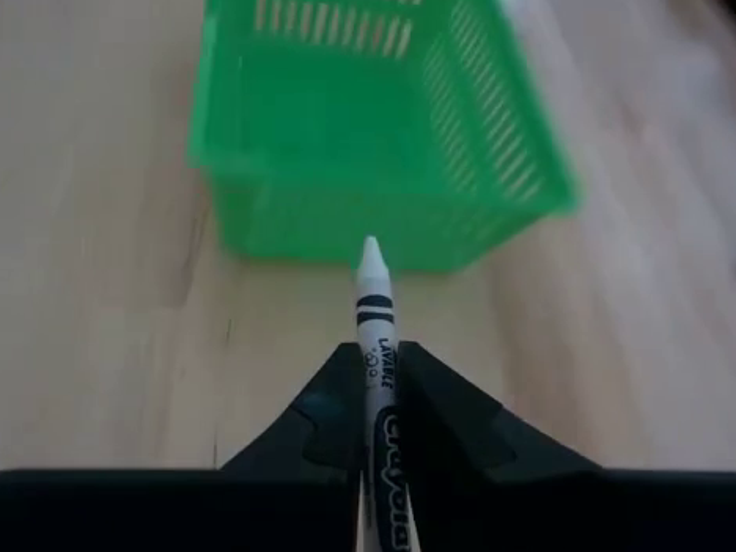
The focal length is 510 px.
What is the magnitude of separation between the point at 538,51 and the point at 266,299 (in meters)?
0.247

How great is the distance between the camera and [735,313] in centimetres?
24.5

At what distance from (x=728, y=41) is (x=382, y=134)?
1.129 feet

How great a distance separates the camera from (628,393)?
199mm

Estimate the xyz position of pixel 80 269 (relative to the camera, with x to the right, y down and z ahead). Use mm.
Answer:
(-91, -2, 155)

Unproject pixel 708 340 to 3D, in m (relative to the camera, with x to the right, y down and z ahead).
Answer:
(0.145, 0.028, 0.229)

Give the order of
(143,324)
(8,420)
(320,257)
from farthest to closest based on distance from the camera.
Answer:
(320,257) → (143,324) → (8,420)

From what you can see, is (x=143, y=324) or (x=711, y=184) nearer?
(x=143, y=324)

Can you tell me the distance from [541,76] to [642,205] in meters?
0.095

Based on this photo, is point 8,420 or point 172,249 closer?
point 8,420

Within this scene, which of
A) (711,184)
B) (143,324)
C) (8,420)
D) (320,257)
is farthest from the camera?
(711,184)

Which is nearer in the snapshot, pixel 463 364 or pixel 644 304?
pixel 463 364

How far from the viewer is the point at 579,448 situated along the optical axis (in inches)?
7.07

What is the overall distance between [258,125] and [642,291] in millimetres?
181

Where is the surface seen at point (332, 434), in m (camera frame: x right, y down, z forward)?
(-0.005, 0.021, 0.067)

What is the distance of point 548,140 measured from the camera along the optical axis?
0.547 feet

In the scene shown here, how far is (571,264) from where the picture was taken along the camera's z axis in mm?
227

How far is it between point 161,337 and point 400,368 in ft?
0.292

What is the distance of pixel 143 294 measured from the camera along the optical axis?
6.20 inches

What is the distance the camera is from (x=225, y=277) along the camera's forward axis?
0.170 metres

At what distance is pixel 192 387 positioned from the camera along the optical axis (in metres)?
0.148

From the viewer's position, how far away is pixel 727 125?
1.109 feet

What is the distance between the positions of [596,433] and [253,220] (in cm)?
13.9
